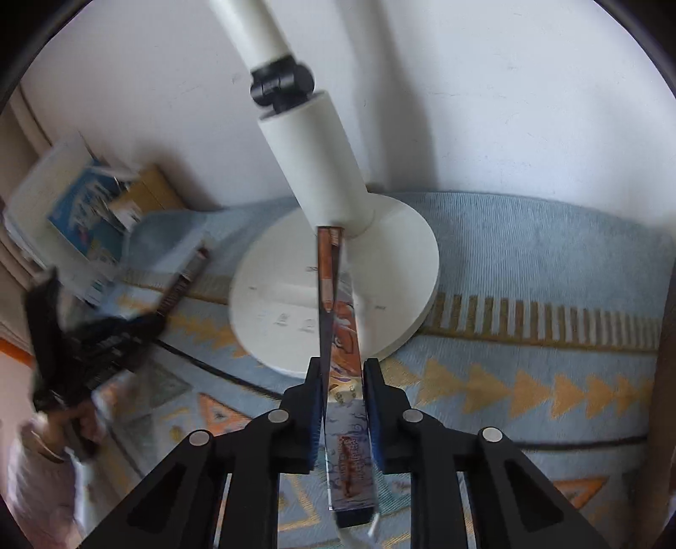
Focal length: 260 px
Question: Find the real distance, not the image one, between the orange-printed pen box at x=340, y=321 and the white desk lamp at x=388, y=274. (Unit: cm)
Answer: about 5.9 centimetres

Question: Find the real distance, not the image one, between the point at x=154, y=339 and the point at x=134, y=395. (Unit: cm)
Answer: about 7.4 centimetres

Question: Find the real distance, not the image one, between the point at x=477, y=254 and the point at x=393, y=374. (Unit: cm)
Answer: about 10.5 centimetres

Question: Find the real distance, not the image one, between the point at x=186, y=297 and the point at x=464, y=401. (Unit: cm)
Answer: about 28.7 centimetres

